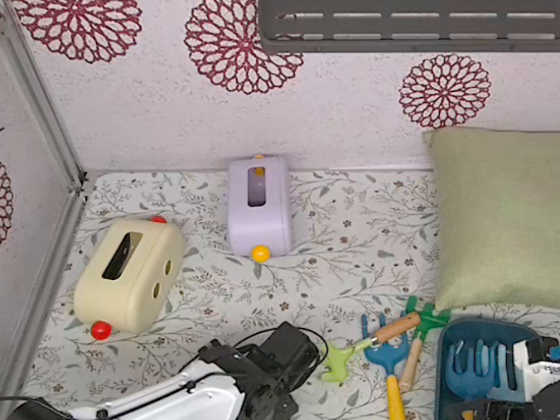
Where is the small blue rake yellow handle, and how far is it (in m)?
(391, 354), 0.982 m
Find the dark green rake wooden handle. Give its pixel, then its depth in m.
(430, 319), 1.018 m
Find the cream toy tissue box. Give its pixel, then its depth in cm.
(128, 271), 96.5 cm
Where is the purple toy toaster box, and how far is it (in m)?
(259, 215), 1.050 m
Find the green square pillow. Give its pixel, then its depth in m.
(541, 221), 0.996 m
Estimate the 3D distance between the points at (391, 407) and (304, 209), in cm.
43.1
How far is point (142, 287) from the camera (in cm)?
94.8
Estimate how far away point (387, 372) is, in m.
0.96
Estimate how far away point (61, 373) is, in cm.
96.7
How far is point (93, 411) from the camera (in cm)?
50.0
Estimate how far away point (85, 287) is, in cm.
96.5
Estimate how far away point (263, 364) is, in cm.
70.8
